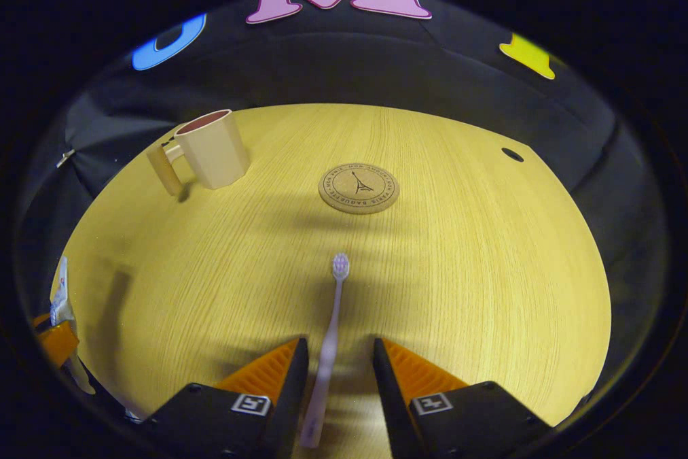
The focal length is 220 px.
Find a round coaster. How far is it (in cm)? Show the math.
Position in the image: (360, 189)
Endpoints: (318, 188), (399, 188)
Size in pixels = 399 - 318 = 81 px
Actual size: about 9.4 cm
Distance from the camera = focal length * actual size / size in pixels = 220 * 9.4 / 81 = 25.5 cm
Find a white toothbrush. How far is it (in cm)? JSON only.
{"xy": [320, 385], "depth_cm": 13.3}
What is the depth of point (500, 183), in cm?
25.6
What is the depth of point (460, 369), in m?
0.133
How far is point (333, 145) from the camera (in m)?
0.301
